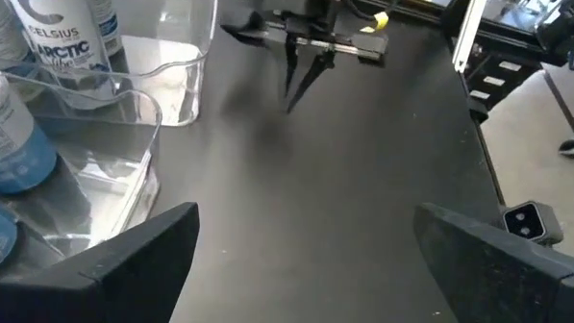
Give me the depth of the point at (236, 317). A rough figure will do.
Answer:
Looks like 0.27 metres.
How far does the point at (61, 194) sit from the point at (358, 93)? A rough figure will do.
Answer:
It comes to 0.39 metres.
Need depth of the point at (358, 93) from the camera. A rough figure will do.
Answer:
That's 0.46 metres.
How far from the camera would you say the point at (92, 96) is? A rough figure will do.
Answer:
The depth is 0.33 metres.
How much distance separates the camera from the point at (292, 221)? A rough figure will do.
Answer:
0.33 metres, roughly.
